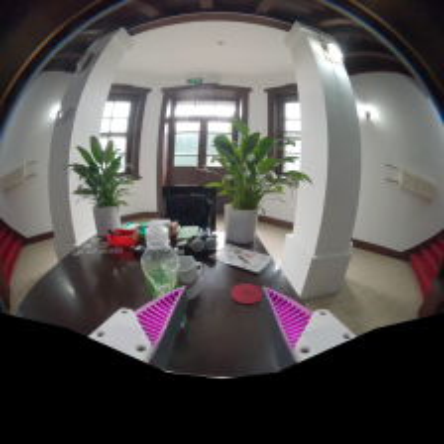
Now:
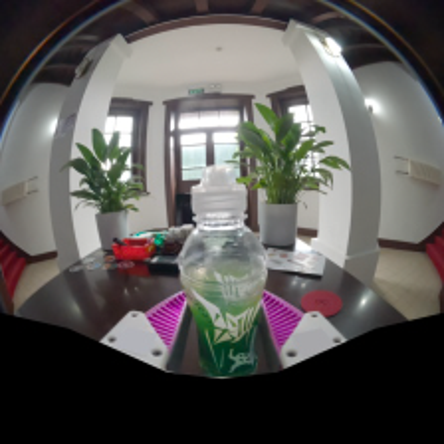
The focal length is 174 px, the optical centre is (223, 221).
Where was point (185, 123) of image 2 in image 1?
[181, 111]
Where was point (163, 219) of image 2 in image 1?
[153, 202]
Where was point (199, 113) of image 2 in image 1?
[195, 102]
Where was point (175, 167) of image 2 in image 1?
[168, 153]
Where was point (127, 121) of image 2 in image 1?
[125, 106]
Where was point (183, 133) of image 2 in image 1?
[178, 121]
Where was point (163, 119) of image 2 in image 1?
[160, 106]
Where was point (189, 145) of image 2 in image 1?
[183, 132]
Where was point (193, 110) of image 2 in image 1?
[190, 98]
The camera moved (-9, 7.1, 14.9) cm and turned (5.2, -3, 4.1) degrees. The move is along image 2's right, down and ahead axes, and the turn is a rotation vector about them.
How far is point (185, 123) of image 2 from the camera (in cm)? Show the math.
Match in image 1: (181, 111)
Lens distortion: too large to triangulate
Depth ≈ 348.4 cm
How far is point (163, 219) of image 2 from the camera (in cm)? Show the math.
Match in image 1: (153, 202)
Lens distortion: small
With the camera's turn undone = (153, 202) rotated by (-5.2, 3, -4.1) degrees = (163, 223)
Shift in y = 223 - 219 = 4 px, too small to triangulate
Depth ≈ 369.7 cm
